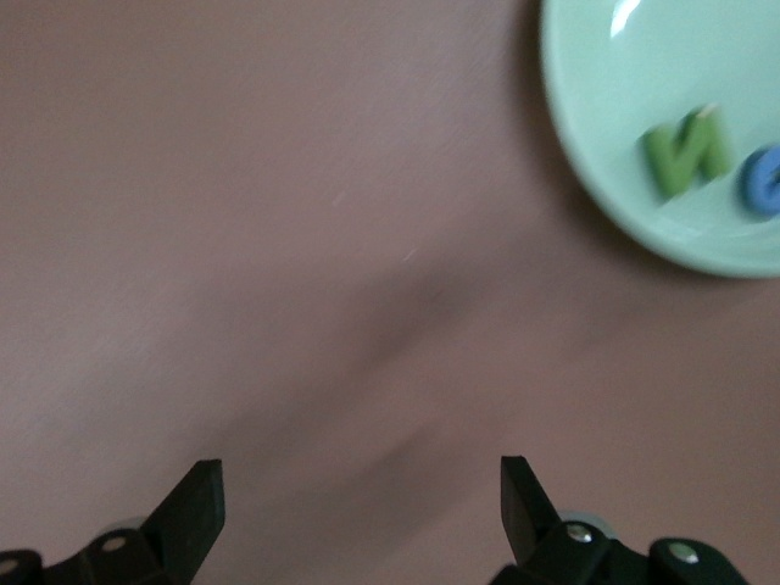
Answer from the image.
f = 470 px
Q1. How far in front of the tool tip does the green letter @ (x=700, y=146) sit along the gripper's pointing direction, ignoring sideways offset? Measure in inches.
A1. 2.1 inches

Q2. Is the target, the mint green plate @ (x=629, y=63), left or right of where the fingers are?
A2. Right

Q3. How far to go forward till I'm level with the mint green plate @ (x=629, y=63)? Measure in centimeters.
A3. 5.7 centimeters

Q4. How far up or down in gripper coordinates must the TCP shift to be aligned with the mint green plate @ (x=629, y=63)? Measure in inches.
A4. 6.1 inches up

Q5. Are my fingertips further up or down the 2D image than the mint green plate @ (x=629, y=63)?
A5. Down

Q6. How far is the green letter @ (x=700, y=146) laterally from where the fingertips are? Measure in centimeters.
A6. 14.5 centimeters right

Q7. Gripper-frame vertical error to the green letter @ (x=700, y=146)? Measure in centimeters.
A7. 11.9 centimeters up

